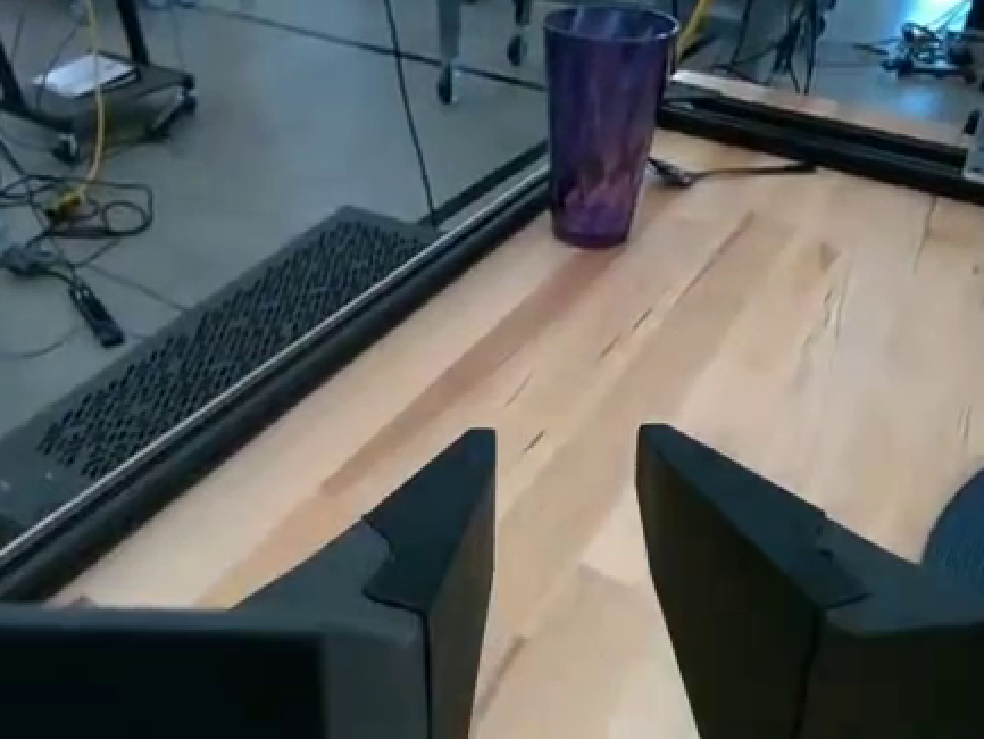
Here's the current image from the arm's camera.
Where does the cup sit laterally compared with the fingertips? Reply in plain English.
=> It comes to 5.5 cm to the right.
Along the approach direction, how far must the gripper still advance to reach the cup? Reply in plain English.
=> 42.8 cm along the approach axis.
